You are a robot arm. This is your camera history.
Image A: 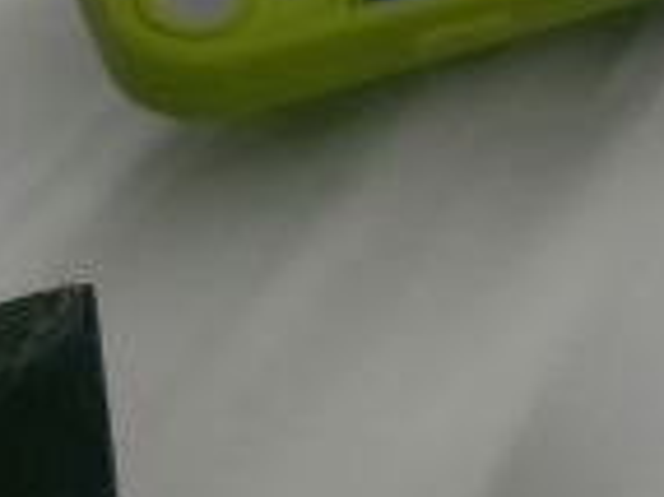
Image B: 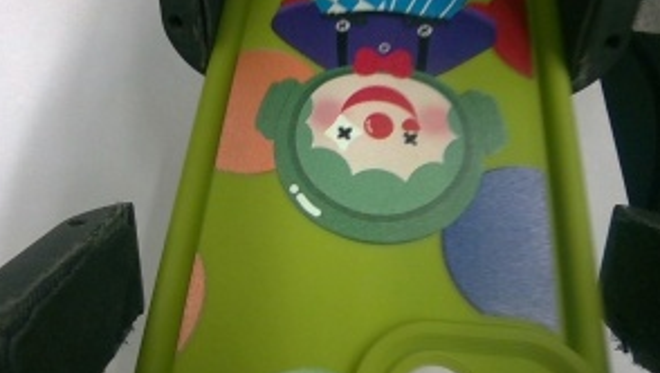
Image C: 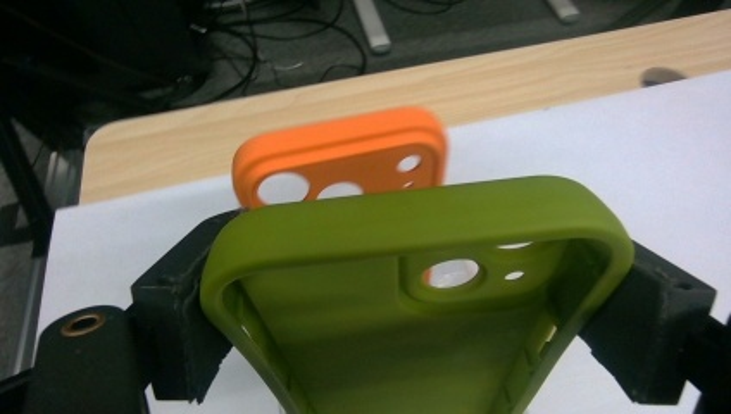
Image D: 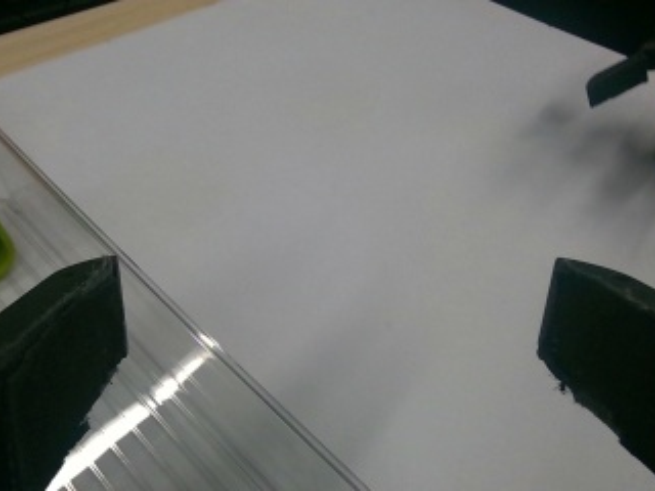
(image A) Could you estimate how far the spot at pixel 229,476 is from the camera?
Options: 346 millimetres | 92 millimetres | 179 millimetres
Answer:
179 millimetres
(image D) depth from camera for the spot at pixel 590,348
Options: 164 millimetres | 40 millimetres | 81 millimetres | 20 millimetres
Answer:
81 millimetres
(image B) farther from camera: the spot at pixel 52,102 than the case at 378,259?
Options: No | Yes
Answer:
Yes
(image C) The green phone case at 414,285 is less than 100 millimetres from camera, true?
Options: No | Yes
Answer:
Yes
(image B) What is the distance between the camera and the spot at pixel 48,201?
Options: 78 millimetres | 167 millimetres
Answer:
167 millimetres
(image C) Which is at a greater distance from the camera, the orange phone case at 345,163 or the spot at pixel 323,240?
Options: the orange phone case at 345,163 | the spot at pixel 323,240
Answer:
the orange phone case at 345,163
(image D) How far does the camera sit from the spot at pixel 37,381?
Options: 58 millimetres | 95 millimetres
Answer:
58 millimetres
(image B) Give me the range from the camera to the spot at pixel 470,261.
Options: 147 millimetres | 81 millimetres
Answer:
81 millimetres
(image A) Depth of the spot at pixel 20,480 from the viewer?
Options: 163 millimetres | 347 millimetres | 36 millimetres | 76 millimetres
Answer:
76 millimetres
